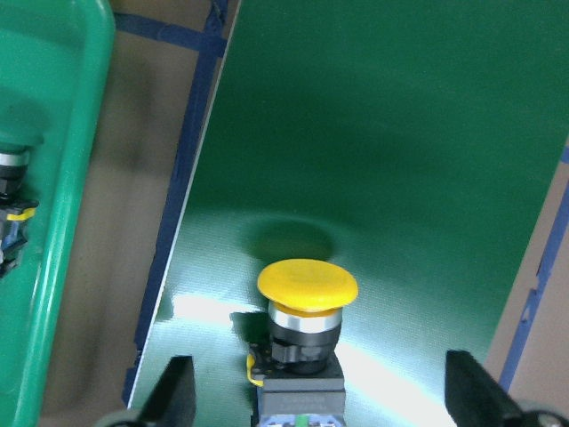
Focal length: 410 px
<question>Where does the green tray at pixel (56,44) sit, left or right, with respect to the gripper?</question>
<answer>Left.</answer>
<question>how far in front of the tool tip is the green tray at pixel (56,44), along the approach
(in centimetres)</question>
<answer>Around 6.7 centimeters.</answer>
<question>sideways and vertical correction to aim the gripper at the yellow-capped button at pixel (303,285), in centimetres?</question>
<answer>Left: 0.5 centimeters / up: 3.0 centimeters.</answer>
